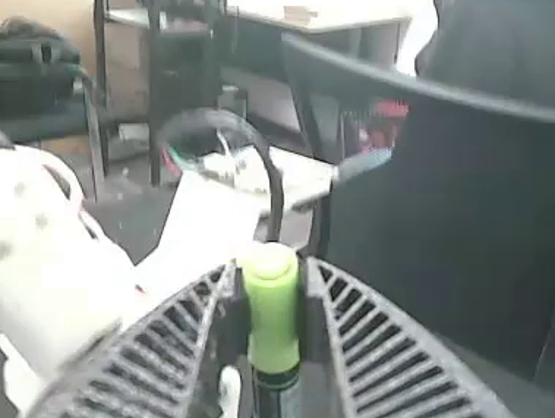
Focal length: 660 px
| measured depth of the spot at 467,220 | 0.716 metres |
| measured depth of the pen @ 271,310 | 0.125 metres |
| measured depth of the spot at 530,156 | 0.637 metres |
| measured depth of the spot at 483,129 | 0.651 metres |
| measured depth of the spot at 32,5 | 2.166 metres |
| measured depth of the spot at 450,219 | 0.728 metres |
